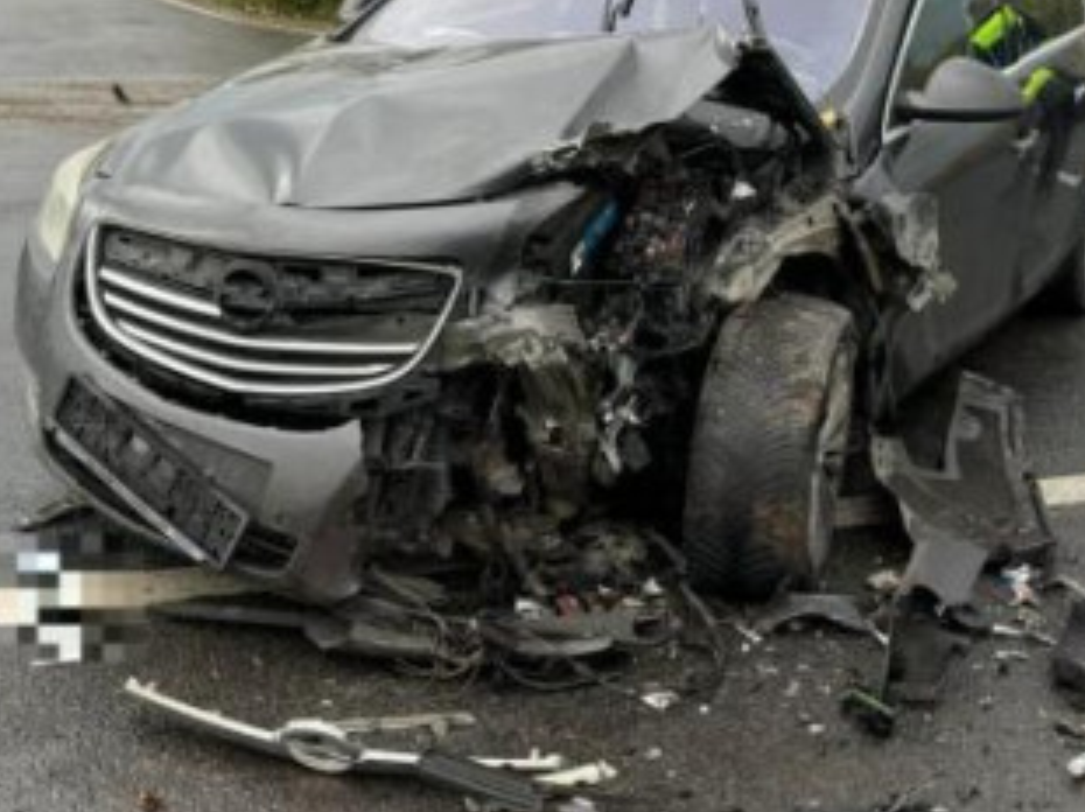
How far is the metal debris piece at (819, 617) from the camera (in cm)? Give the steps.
Opposite edges: (756, 626), (882, 633)
Physical size ≈ 28.8 cm
Size in the image = √((882 - 756)² + (633 - 626)²) = 126 px
Focal length ≈ 1690 px
Distance from the camera = focal length × physical size / size in the image = 1690 × 28.8 / 126 = 386.3 cm
